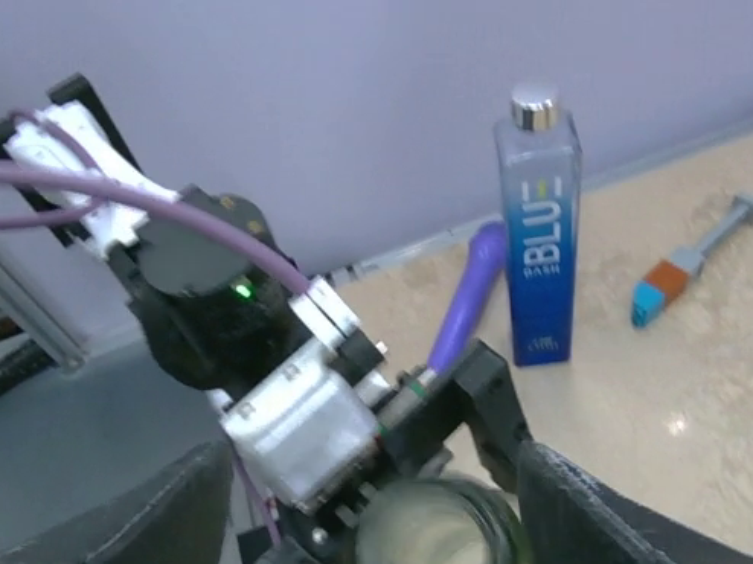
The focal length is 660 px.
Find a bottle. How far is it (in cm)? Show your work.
Position in the image: (538, 148)
Opposite edges: (506, 226), (576, 220)
Span in the image = √((576 − 506)² + (226 − 220)²) = 70 px
True span ≈ 5.6 cm
Distance = focal length × true span / span in the image = 660 × 5.6 / 70 = 52.8 cm
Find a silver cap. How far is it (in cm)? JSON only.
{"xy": [534, 98], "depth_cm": 46.8}
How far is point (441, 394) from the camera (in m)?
0.276
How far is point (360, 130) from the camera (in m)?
0.742
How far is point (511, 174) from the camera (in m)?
0.497
